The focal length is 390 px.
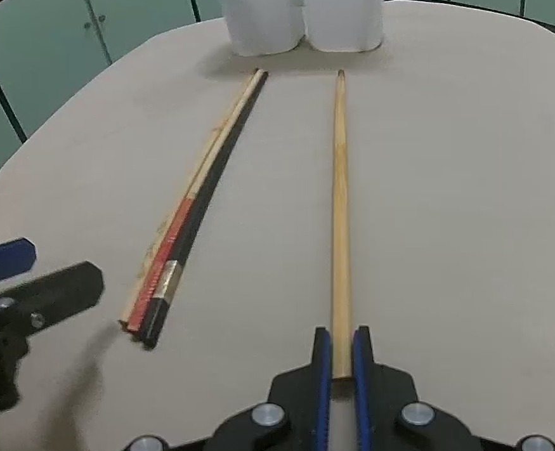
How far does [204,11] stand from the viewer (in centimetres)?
151.4

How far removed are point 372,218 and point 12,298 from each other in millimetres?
152

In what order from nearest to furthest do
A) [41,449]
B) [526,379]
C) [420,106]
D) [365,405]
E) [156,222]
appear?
[365,405]
[526,379]
[41,449]
[156,222]
[420,106]

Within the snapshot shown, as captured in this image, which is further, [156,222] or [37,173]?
[37,173]

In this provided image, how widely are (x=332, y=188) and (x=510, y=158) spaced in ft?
0.328

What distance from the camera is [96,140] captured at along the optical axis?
305 millimetres

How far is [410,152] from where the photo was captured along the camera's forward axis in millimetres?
200

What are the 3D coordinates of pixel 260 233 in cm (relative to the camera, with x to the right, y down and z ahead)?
(-0.8, 0.4, 18.2)

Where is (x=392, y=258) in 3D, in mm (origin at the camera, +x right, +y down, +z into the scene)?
(47, 14, 155)

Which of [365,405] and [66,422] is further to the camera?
[66,422]

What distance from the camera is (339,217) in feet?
0.561

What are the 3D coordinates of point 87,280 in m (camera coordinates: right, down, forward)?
(-0.077, 0.020, 0.142)

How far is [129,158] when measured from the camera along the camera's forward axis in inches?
10.39

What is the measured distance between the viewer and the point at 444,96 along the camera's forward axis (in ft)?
0.778

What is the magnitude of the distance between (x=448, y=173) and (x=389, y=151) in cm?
3.6

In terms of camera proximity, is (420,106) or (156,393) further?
(420,106)

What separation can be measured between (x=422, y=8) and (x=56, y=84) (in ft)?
4.471

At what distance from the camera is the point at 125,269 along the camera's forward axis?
18.7 cm

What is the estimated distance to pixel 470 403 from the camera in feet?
0.347

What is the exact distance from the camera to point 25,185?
0.954ft

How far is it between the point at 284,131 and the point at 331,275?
11.7cm

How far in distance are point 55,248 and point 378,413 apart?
0.703 ft

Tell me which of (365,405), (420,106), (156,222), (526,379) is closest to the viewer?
(365,405)
